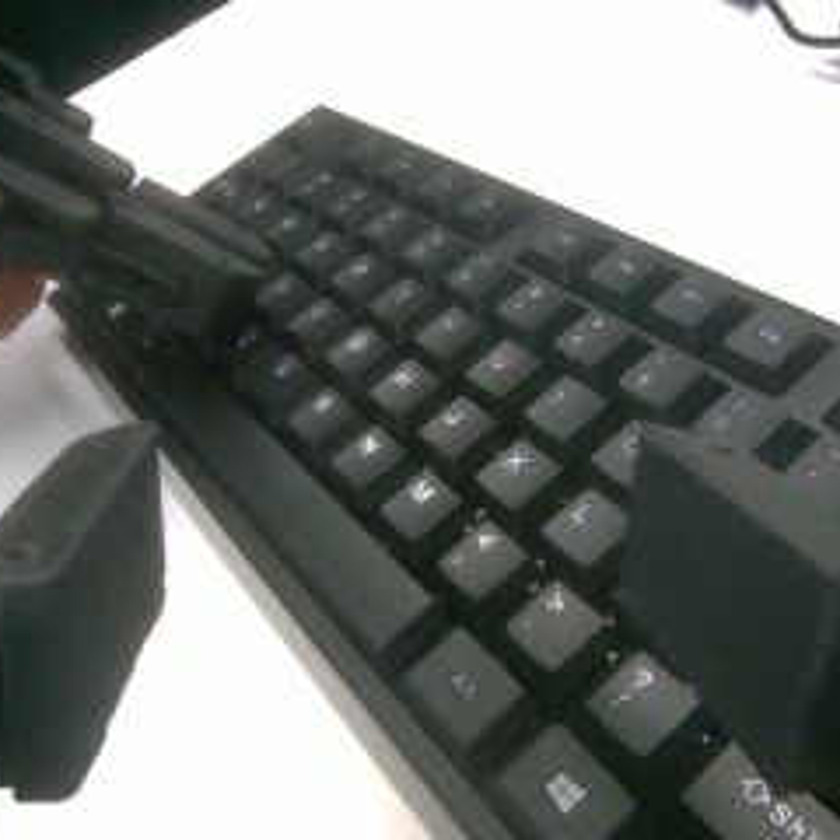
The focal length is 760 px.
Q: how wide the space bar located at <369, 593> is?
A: about 1.7 cm
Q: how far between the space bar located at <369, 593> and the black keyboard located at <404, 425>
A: about 4.3 cm
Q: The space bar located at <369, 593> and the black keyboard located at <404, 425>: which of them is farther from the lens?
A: the black keyboard
